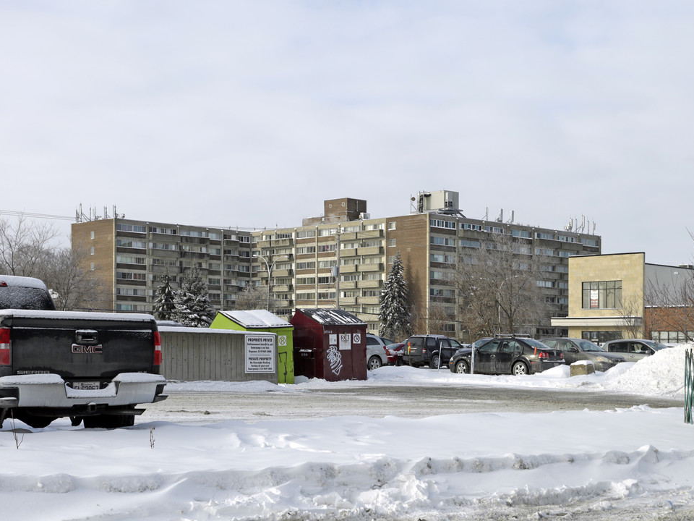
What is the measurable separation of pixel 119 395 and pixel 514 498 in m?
4.73

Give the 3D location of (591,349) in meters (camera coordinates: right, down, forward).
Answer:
(10.03, 3.63, 34.45)

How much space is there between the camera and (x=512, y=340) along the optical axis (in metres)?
31.7

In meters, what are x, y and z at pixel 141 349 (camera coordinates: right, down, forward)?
(-2.52, 1.09, 10.31)

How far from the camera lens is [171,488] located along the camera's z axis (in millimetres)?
7061

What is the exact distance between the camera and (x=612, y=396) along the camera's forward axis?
22300 millimetres

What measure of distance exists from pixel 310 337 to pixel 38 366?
18.6 metres

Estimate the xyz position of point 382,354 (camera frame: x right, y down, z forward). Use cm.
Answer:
(158, 425, 3790)

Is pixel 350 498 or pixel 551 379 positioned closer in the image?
pixel 350 498

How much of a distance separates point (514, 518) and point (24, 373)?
5.45 meters

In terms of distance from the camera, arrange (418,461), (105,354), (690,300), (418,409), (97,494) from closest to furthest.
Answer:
(97,494), (418,461), (105,354), (418,409), (690,300)

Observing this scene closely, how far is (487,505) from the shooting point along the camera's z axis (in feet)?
25.2

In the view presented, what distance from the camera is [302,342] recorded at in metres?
28.0

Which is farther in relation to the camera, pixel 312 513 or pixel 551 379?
pixel 551 379

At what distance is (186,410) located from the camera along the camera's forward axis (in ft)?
53.4

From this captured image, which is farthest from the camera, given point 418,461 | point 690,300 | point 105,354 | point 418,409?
point 690,300

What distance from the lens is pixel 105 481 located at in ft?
23.1

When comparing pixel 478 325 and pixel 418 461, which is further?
pixel 478 325

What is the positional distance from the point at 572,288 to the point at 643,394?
53.6 metres

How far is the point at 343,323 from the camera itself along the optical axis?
28000 mm

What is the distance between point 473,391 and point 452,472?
52.4ft

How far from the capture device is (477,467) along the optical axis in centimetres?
860

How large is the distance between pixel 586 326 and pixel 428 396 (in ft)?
185
